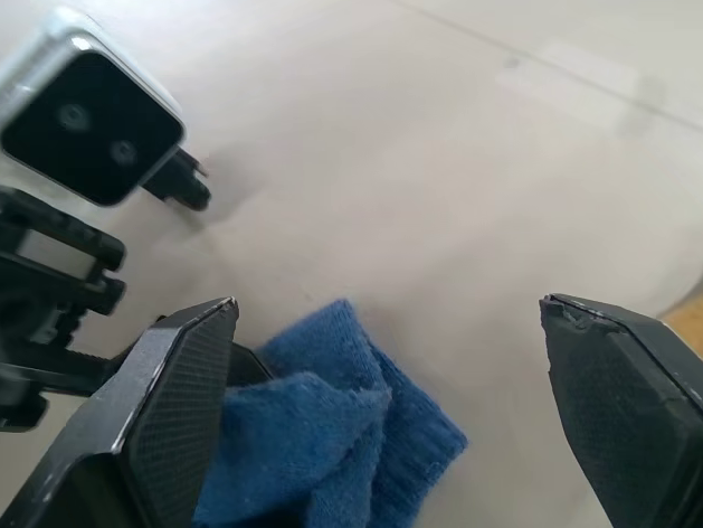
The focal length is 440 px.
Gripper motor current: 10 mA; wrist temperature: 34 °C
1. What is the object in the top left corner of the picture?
It is a silver device with a glossy black face and what look like two round lenses.
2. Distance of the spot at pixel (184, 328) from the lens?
77 mm
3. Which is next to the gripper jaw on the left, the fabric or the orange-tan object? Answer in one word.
Fabric
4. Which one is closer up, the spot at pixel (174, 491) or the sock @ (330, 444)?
The spot at pixel (174, 491)
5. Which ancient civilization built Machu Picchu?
Machu Picchu was built by the Inca.
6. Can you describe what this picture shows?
Two dark gripper jaws are open above a pale surface, with a piece of blue fabric by the left jaw and some silver and black equipment at the upper left.
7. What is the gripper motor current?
It is 10 mA.
